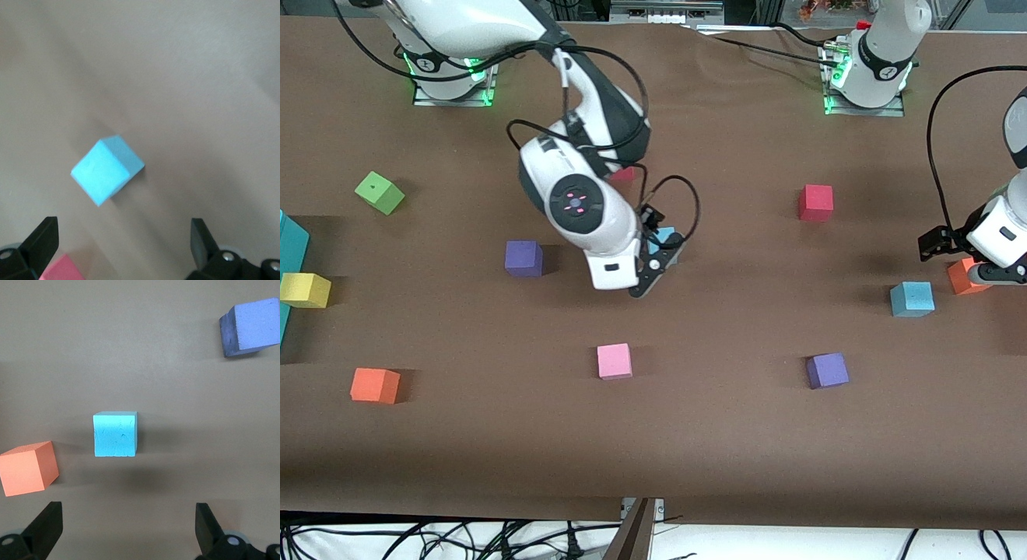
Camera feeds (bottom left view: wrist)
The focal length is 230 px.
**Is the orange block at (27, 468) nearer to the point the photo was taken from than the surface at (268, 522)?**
yes

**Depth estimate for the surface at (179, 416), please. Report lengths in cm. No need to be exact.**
roughly 37 centimeters

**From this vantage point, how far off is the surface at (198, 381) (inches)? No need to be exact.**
roughly 14 inches

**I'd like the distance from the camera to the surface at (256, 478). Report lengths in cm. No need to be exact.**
roughly 39 centimeters

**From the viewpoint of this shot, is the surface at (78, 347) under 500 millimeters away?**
yes

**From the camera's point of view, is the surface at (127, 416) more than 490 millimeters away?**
no

